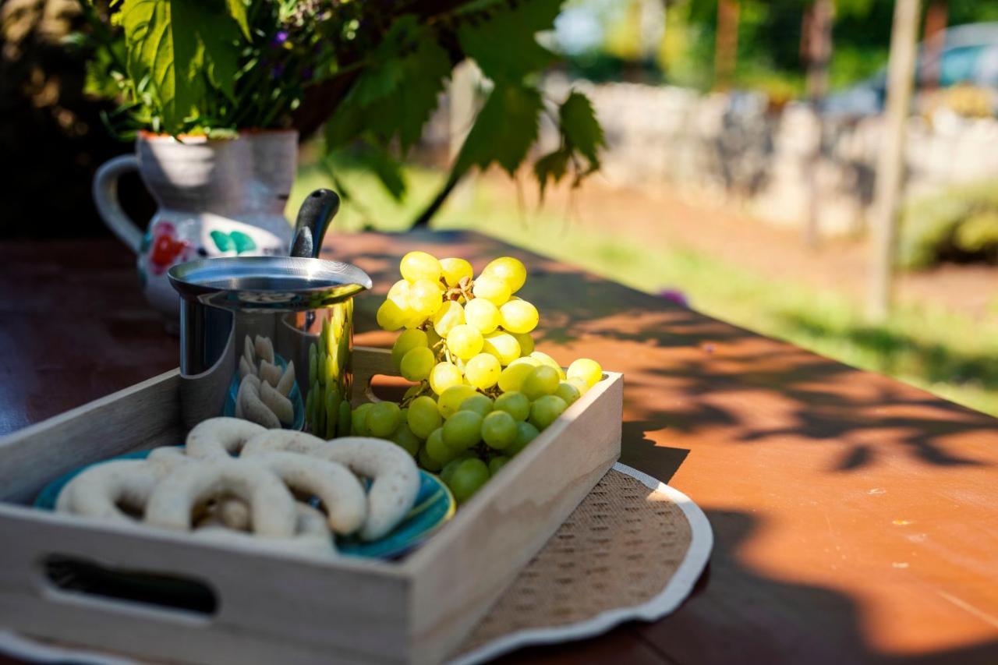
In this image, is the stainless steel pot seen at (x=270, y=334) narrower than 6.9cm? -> no
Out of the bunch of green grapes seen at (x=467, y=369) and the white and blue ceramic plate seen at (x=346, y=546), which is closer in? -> the white and blue ceramic plate
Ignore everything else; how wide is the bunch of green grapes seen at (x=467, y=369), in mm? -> ~122mm
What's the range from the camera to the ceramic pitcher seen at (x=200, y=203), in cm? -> ~115.6cm
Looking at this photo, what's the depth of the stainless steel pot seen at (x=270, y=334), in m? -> ~0.827m
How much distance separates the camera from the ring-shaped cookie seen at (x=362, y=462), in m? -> ~0.757m
